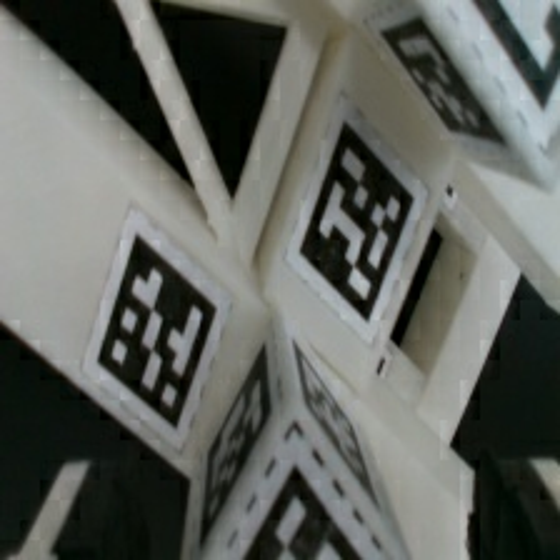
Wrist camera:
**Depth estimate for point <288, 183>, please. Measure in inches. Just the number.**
3.7

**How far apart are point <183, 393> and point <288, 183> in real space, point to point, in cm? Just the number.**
3.8

